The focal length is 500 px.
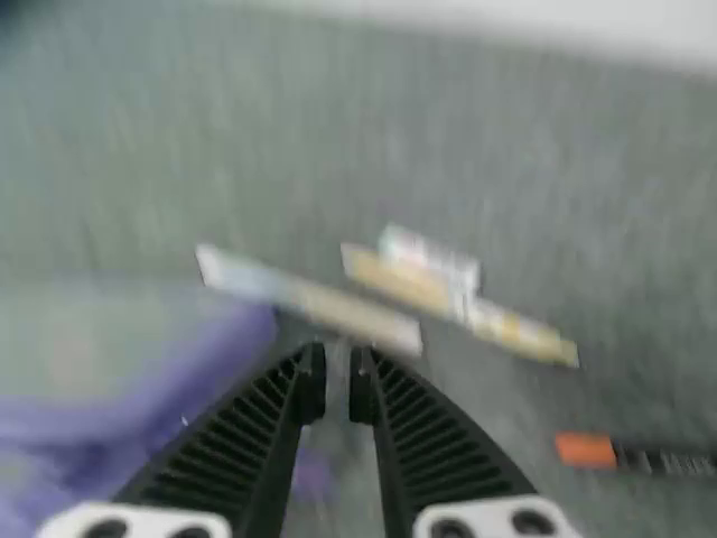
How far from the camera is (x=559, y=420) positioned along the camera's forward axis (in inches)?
10.82

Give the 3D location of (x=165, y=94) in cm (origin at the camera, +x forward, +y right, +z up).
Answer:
(41.8, -16.8, 14.4)

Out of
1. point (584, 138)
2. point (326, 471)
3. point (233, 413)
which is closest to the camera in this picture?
point (233, 413)

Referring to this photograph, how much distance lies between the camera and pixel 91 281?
337 mm

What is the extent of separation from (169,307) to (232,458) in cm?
25.8

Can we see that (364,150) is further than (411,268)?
Yes

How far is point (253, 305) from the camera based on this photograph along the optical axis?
12.50 inches

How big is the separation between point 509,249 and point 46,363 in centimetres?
29.7

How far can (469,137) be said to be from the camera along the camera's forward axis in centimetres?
36.9

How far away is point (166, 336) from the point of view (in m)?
0.314

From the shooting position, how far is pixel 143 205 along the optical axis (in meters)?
0.363

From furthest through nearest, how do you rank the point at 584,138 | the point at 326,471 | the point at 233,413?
the point at 584,138 > the point at 326,471 > the point at 233,413

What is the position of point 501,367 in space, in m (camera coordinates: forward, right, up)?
(0.290, 0.076, -0.056)

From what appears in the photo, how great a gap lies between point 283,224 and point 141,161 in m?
0.130

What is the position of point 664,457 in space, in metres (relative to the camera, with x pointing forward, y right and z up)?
(0.263, 0.154, -0.097)

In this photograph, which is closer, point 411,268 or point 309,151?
point 411,268

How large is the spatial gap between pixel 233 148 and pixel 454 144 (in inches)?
6.50

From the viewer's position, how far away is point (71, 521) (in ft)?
0.225

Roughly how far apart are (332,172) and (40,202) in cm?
21.6

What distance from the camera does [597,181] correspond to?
342 mm

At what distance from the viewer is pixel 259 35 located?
0.444m

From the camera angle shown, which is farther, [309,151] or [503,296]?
[309,151]

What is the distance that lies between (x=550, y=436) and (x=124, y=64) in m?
0.443
